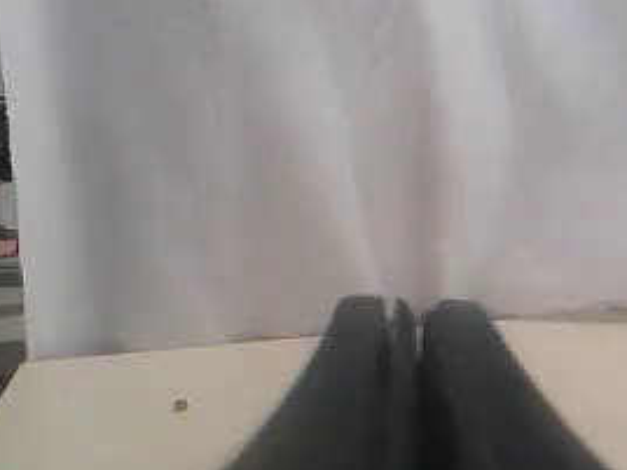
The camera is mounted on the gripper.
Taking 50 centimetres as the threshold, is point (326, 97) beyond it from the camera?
Yes
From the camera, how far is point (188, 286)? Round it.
72 centimetres
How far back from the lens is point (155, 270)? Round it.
72 centimetres
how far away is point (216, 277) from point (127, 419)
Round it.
10 centimetres
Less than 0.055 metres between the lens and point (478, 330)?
No
